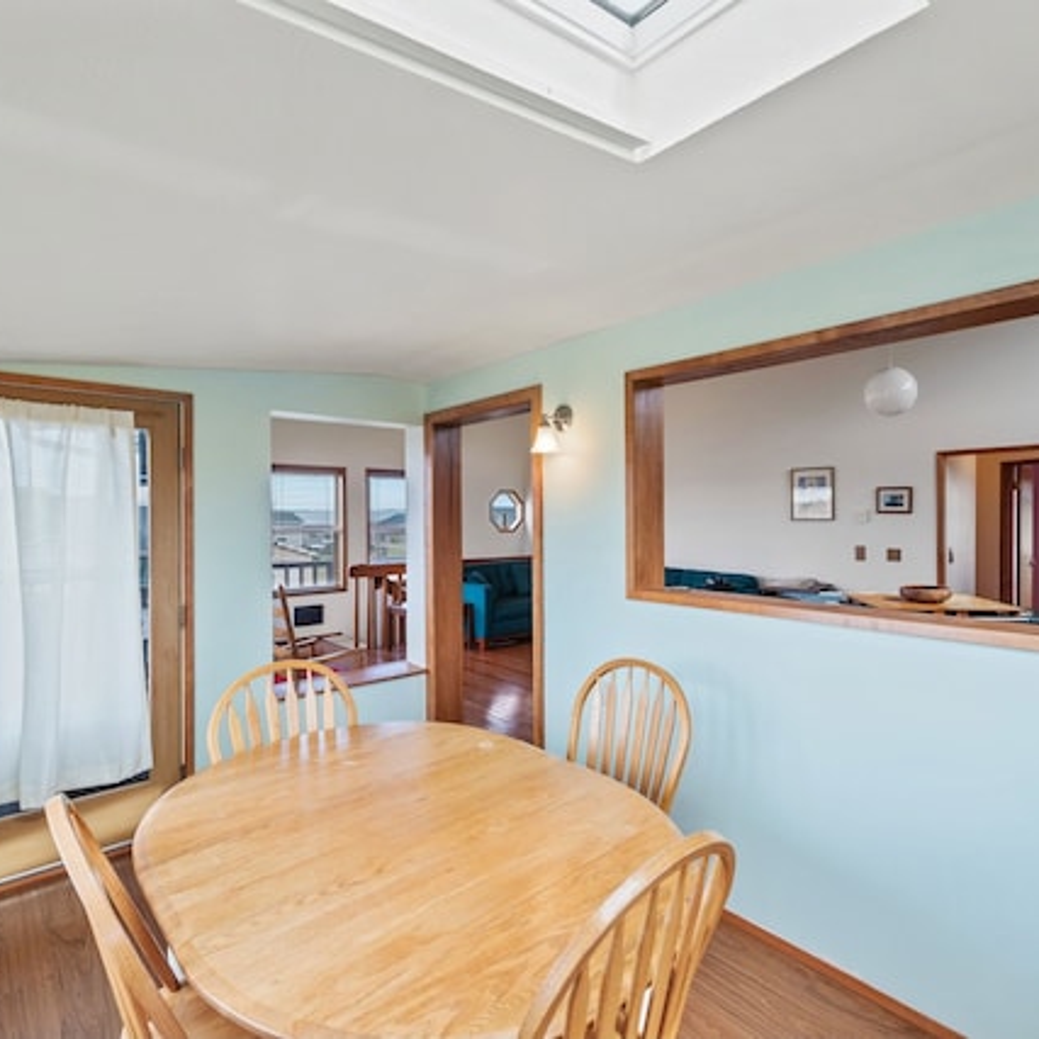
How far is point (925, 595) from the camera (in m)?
3.490
